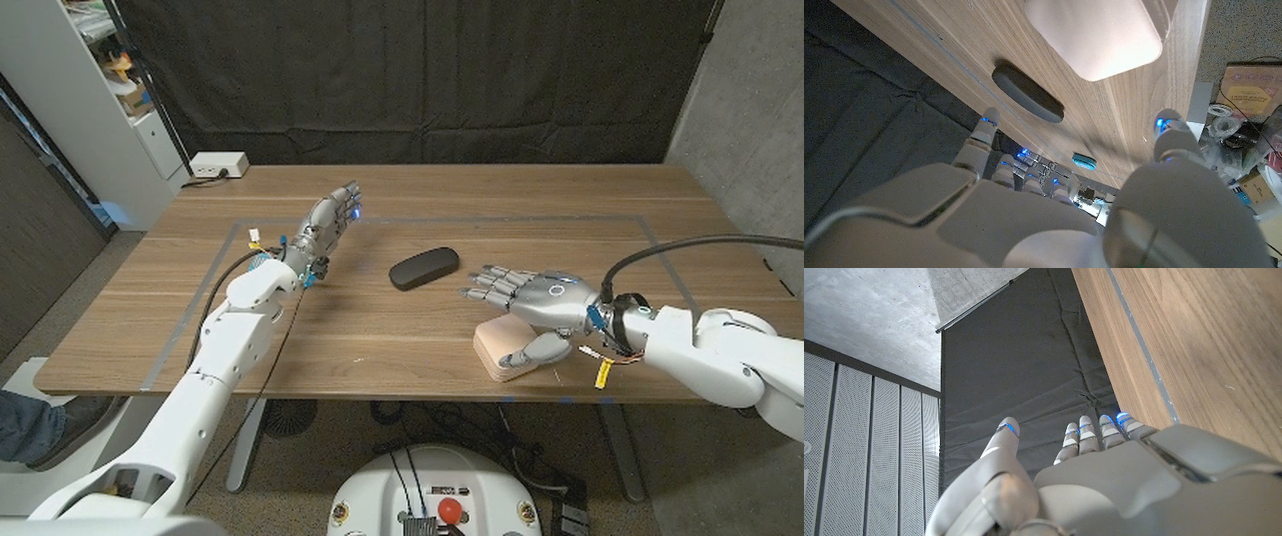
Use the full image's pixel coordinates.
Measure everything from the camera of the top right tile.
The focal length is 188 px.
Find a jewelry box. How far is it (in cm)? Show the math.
Position in the image: (1095, 32)
Edges: (1043, 35), (1167, 35)
Apparent size = 1167 - 1043 = 124 px
True size: about 11.1 cm
Depth = focal length * true size / apparent size = 188 * 11.1 / 124 = 16.8 cm
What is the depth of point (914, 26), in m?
0.371
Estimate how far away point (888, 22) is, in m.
0.401
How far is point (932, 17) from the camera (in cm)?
32.1
